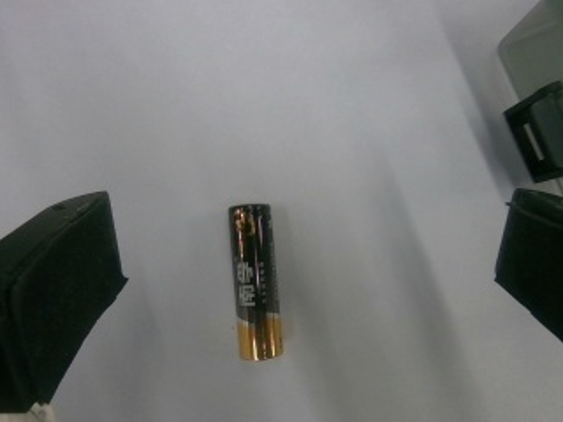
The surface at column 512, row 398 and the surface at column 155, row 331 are 122 millimetres apart.
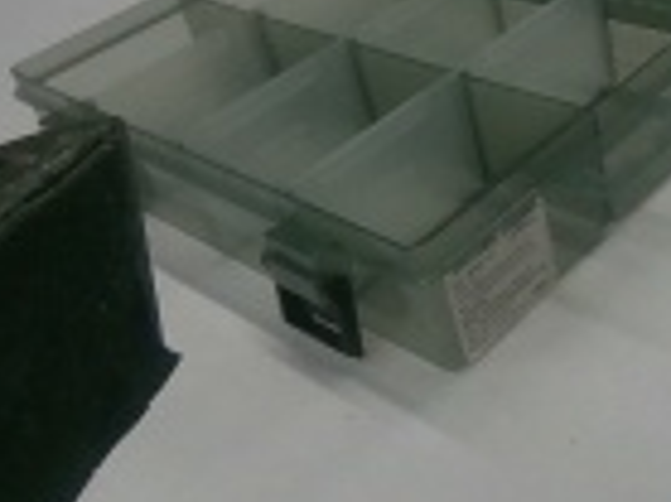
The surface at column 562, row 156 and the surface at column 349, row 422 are 81 millimetres apart.
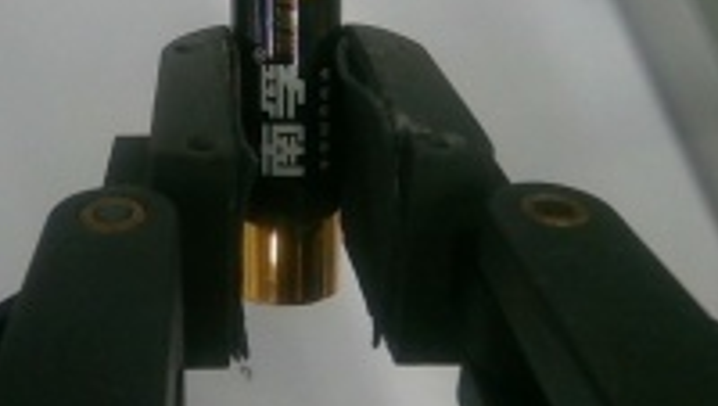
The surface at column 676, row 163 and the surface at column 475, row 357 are 100 millimetres apart.
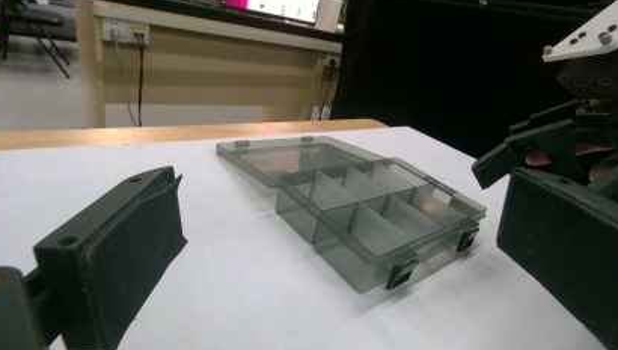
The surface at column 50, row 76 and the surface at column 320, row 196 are 3072 millimetres apart.
